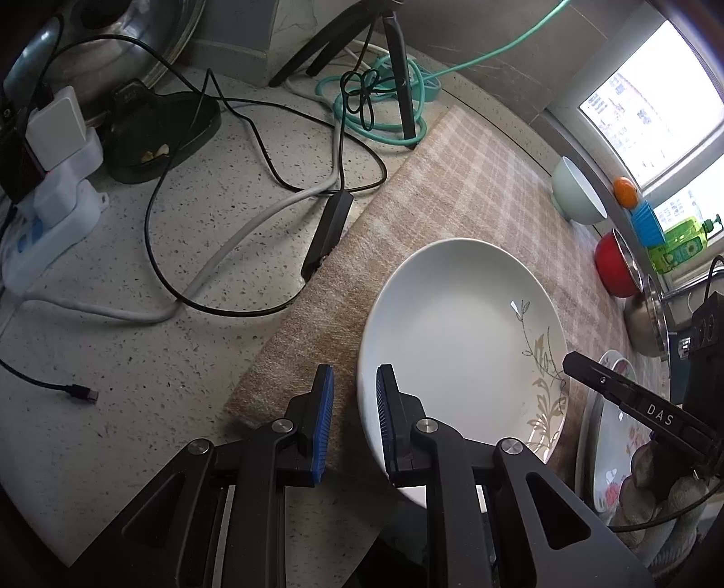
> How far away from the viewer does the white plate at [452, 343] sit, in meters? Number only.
0.174
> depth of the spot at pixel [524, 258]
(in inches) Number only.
9.3
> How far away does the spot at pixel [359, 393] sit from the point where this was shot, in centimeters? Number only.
12.0
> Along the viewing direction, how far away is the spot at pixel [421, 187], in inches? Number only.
8.6
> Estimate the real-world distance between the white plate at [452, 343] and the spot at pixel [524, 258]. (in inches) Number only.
5.5
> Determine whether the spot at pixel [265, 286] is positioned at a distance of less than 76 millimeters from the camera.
No
